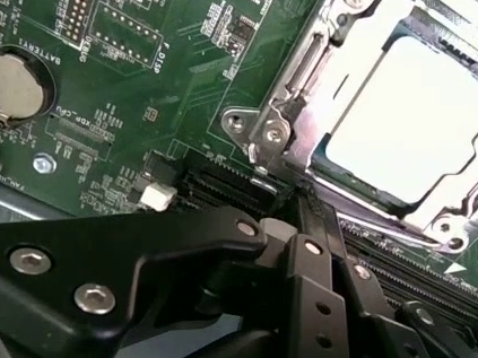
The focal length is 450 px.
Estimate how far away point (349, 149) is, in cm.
14.5
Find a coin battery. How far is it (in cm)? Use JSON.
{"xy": [14, 81], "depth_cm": 13.8}
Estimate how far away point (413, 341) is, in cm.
9.9
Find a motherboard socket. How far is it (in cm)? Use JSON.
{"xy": [288, 87], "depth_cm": 13.7}
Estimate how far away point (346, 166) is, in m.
0.148
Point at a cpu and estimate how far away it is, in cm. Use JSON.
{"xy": [413, 113], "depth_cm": 13.8}
